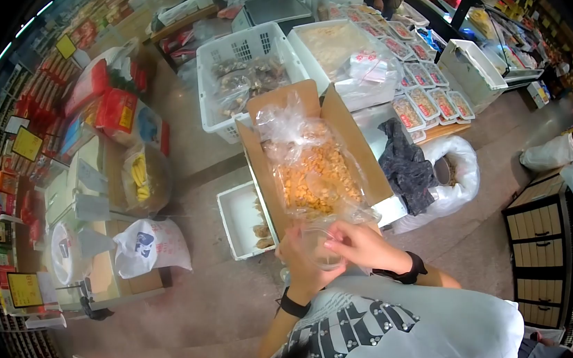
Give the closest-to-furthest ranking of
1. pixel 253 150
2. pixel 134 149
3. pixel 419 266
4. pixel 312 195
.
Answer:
pixel 419 266 → pixel 253 150 → pixel 312 195 → pixel 134 149

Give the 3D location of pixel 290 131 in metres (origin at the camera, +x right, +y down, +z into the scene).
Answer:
(0.009, -0.124, 0.549)

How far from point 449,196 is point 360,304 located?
670 millimetres

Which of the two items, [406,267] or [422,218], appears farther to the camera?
[422,218]

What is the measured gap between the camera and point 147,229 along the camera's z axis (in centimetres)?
107.2

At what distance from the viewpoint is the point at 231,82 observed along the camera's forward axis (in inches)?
26.59

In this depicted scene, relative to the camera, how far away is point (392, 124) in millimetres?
678

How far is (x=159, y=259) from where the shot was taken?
107.2 centimetres

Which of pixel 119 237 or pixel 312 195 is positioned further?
pixel 119 237

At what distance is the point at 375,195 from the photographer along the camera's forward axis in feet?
1.585

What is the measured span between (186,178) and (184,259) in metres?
0.611

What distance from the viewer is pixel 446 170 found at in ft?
2.644

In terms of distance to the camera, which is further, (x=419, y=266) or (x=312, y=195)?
(x=312, y=195)

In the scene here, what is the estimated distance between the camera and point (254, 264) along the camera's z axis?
1341mm

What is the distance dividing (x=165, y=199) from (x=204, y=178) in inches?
14.09

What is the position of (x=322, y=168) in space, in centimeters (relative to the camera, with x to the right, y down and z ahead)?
(11.3, -3.4, 67.0)

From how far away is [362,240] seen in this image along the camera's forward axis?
12.10 inches

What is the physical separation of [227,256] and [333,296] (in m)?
1.189

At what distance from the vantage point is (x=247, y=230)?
131.6 cm

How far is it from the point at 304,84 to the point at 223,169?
1.229 m

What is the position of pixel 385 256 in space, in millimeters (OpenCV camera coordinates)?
(155, 119, 294)

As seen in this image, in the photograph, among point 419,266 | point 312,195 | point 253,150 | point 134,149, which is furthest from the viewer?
point 134,149

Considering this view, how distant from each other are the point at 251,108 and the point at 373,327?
21.28 inches
